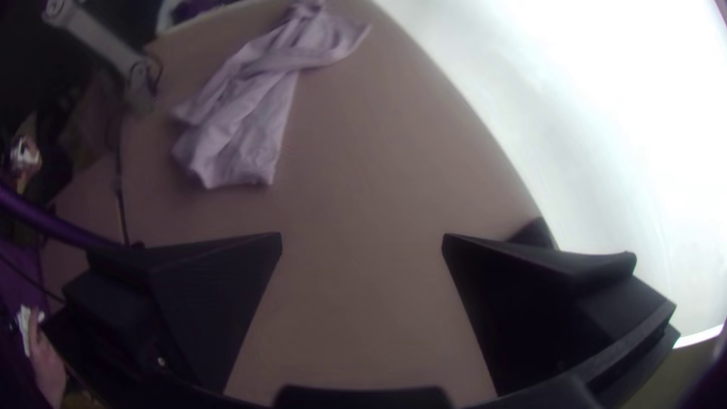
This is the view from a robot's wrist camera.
Operator: From this vantage point, how far off is the surface at column 316, row 46, in cm?
Robot: 55
Operator: the camera and the surface at column 203, row 271 less than 10 cm apart? Reply YES or NO.
Robot: YES
Operator: Would you say the surface at column 535, row 208 sits under 40 cm away from the camera? Reply YES or NO.
Robot: NO
Operator: At what distance from the camera does the surface at column 544, row 227 appear, in cm?
Robot: 42
Operator: The surface at column 500, row 310 — depth, in cm?
Robot: 6
Operator: Judging from the image, how far is the surface at column 535, row 208 from the surface at column 541, row 194, in cm?
Robot: 7
